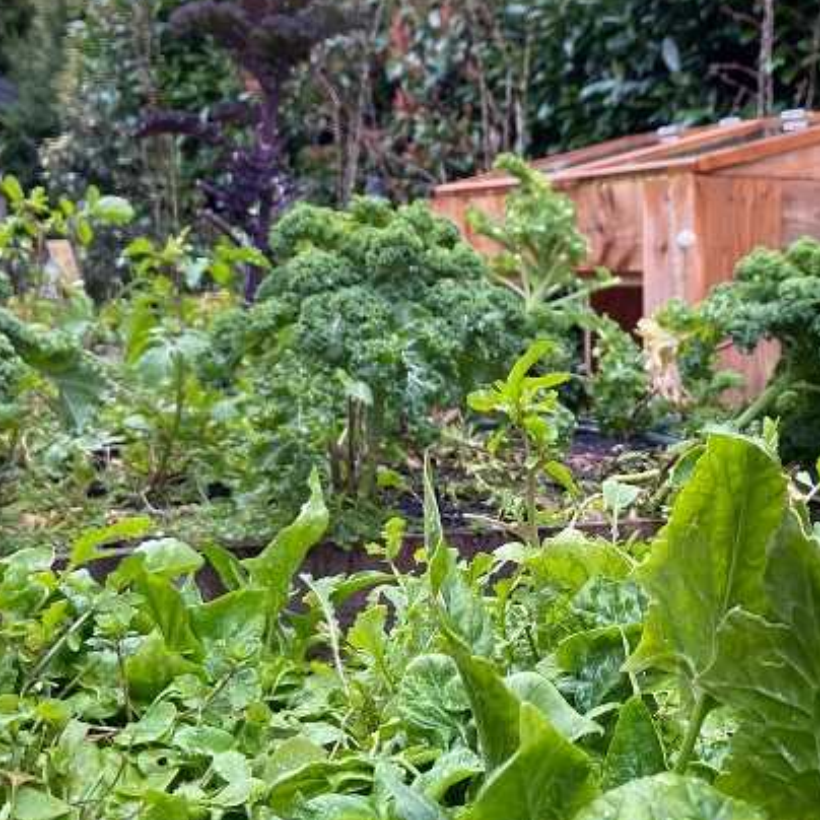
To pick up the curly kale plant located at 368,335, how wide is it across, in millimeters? 375 millimeters
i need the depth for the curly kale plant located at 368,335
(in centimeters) It's about 315.3 centimeters away.
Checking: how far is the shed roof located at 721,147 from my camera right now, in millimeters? 4778 millimeters or so.
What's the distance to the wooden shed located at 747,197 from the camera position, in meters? The depth is 4.315 meters.
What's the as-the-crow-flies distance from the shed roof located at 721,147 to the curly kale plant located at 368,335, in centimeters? The distance is about 182.0 centimeters.
